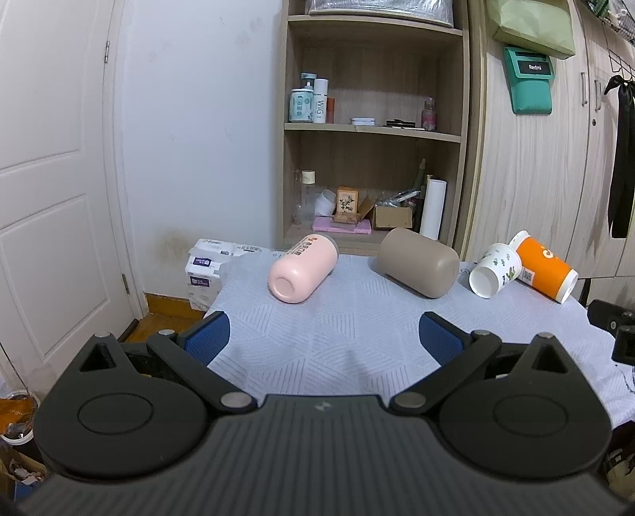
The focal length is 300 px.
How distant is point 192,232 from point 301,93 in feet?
2.738

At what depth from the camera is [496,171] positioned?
2.081 ft

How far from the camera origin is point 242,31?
3.008 ft

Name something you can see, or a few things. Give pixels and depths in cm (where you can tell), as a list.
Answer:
- taupe cup [419, 262]: 38.4 cm
- pink cup [303, 267]: 36.1 cm
- white door [52, 191]
- orange paper cup [545, 266]: 38.6 cm
- pale patterned cloth [349, 330]: 33.0 cm
- white leaf-print paper cup [495, 270]: 37.4 cm

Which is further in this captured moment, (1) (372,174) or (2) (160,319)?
(2) (160,319)

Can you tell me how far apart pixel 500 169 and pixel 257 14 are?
103.3cm

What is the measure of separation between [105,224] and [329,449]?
1.407m

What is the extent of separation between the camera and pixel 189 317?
1.416 m

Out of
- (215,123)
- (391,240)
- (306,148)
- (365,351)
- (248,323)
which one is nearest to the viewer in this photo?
(365,351)

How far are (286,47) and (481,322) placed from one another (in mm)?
737

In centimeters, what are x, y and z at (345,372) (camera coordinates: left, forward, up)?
(-2.3, 26.7, -12.3)

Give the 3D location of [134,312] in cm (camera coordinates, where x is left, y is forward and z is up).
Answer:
(97.6, 130.4, -35.8)

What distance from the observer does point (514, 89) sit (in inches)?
21.07

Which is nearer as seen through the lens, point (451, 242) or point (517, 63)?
point (517, 63)

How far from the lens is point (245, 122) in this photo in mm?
1057

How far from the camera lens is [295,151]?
0.878m

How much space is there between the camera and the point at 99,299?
1027 mm

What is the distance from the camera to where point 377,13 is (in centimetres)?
56.4
